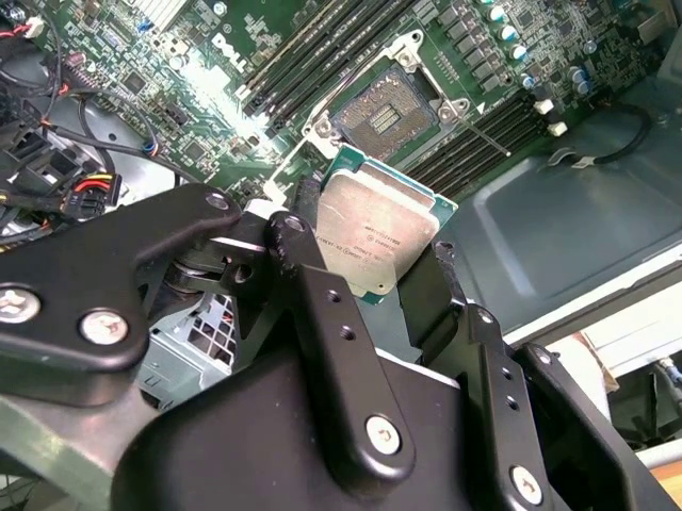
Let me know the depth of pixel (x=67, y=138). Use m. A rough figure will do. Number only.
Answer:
0.29
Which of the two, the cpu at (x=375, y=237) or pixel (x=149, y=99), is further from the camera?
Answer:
pixel (x=149, y=99)
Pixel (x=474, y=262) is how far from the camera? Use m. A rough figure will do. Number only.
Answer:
0.28
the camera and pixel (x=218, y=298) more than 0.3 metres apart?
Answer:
yes
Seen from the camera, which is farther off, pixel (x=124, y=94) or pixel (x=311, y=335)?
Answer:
pixel (x=124, y=94)
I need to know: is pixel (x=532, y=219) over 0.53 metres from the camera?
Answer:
no
